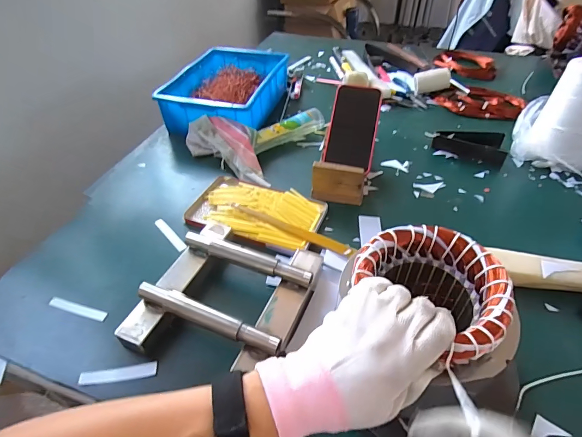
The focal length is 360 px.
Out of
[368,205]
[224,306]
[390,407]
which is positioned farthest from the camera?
[368,205]

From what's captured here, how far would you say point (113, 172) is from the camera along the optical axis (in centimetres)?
66.4

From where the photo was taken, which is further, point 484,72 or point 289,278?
point 484,72

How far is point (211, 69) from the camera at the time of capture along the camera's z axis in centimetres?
85.4

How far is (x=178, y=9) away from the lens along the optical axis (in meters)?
1.37

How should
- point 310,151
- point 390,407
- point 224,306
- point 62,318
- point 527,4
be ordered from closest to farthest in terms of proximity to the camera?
point 390,407, point 62,318, point 224,306, point 310,151, point 527,4

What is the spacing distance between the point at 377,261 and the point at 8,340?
1.396 ft

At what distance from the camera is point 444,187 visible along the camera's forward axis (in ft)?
2.01

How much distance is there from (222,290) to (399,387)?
30.4 centimetres

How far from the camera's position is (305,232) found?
531 millimetres

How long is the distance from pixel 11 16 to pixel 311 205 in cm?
90.7

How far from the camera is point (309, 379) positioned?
25.8 cm

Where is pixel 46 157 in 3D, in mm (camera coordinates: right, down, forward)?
(-679, -169, 1007)

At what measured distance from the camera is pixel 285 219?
548 mm

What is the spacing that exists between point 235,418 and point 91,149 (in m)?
1.11

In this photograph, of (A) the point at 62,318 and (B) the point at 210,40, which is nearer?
(A) the point at 62,318

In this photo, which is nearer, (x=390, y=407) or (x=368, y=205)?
(x=390, y=407)

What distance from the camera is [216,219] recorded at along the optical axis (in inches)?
21.28

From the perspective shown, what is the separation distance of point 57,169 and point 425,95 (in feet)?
3.32

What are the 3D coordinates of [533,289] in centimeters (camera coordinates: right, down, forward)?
(30.8, 9.0, 46.1)

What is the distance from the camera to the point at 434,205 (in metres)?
0.59

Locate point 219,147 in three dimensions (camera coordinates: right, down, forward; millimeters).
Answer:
(-133, -130, 669)

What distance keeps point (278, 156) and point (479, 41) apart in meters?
1.19
